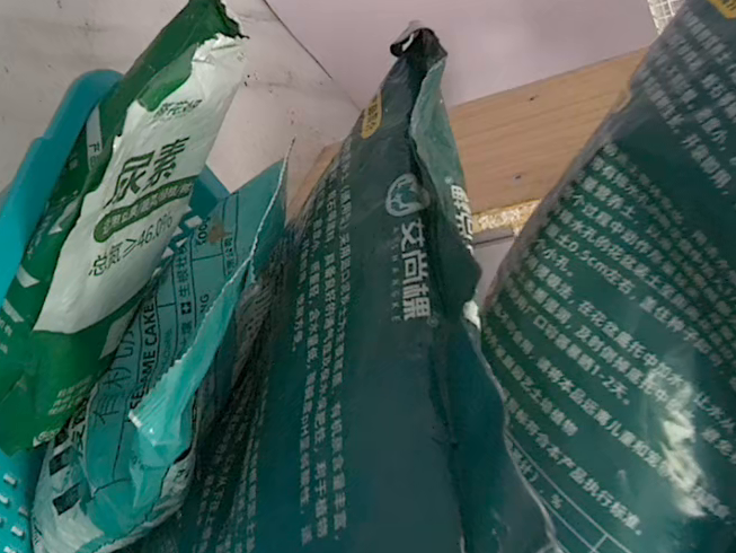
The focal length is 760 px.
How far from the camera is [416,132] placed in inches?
10.78

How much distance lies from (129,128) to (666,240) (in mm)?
175

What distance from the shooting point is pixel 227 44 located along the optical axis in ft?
0.921

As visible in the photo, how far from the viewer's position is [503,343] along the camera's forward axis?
28.2 cm

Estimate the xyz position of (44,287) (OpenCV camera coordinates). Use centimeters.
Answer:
(-12.2, 0.3, 27.1)

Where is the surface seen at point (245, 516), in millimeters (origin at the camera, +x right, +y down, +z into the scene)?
(-45, 75, 268)

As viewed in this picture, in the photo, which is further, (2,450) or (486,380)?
(2,450)

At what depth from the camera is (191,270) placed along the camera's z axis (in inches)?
13.02

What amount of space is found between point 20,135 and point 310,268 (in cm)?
21.9

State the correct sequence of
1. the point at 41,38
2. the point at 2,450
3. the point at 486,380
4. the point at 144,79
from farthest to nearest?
the point at 41,38, the point at 2,450, the point at 144,79, the point at 486,380

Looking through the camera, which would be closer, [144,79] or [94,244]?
[94,244]

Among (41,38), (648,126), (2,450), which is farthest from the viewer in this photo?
(41,38)

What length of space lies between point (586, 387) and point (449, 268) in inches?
2.46

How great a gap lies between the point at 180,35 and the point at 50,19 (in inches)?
7.77

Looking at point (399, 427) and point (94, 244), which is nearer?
point (399, 427)

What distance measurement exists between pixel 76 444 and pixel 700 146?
26.5cm

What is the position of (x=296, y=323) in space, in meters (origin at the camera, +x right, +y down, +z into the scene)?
(-0.029, 0.015, 0.289)

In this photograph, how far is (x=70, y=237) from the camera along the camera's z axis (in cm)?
25.6

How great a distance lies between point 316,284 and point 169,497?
0.099 metres

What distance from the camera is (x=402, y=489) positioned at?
219 mm

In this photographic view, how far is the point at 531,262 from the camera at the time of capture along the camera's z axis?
28.1cm

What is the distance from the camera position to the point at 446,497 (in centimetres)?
21.0

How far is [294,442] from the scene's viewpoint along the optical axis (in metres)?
0.257
